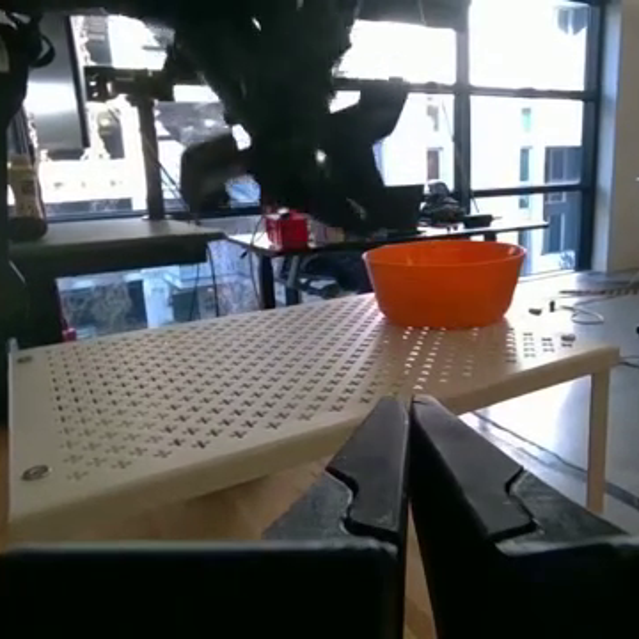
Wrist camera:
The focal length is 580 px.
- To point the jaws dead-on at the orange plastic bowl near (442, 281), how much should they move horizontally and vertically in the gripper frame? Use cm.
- Right 4.5 centimeters; down 5.3 centimeters
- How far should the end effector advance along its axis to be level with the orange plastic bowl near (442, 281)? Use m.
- 0.267 meters
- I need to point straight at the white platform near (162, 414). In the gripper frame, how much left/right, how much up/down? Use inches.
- Left 4.0 inches; down 3.1 inches
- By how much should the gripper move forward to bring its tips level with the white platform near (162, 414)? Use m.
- 0.140 meters
